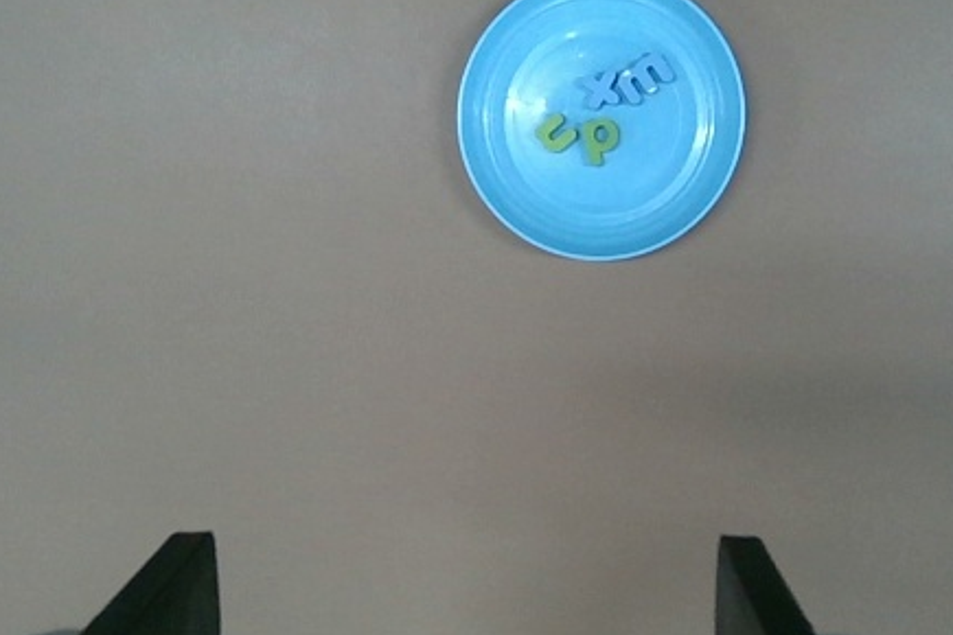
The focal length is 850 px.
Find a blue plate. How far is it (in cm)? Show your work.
Pixel: (603, 95)
Edge pixels: (458, 116), (745, 116)
Span in the image = 745 - 458 = 287 px
True span ≈ 20.0 cm
Distance = focal length · true span / span in the image = 850 · 20.0 / 287 = 59.2 cm
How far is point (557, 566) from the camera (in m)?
0.659
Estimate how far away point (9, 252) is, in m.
0.647
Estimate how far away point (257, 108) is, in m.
0.625
